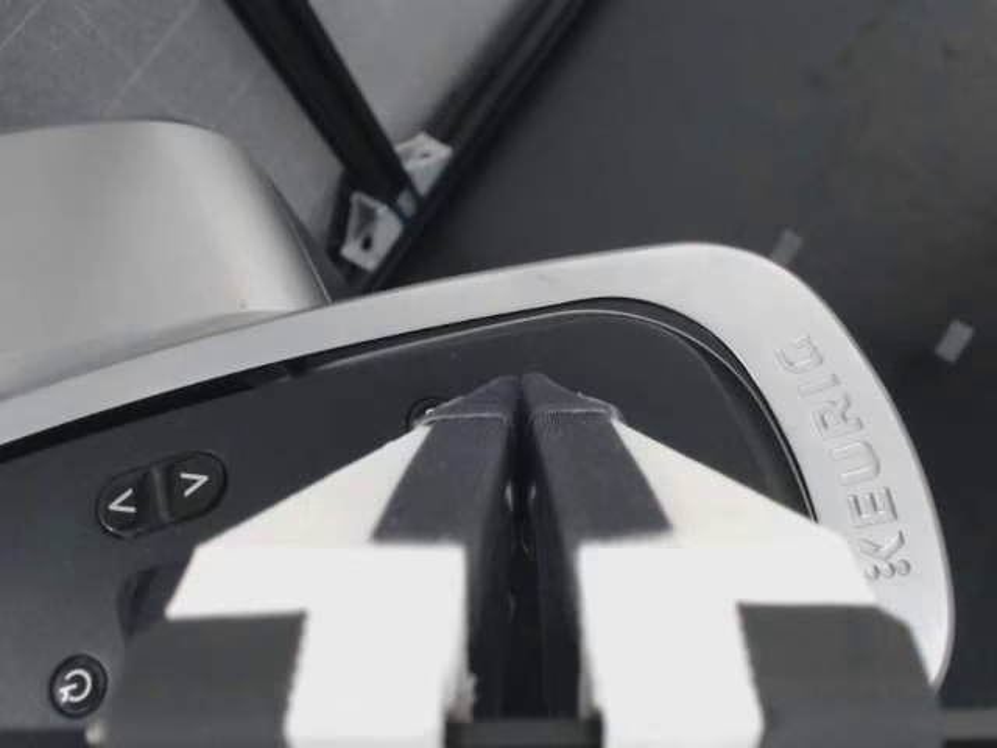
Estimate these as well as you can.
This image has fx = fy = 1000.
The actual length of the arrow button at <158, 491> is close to 22 mm.
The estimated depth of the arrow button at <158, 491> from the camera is 163 mm.
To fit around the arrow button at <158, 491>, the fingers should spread 11 mm.
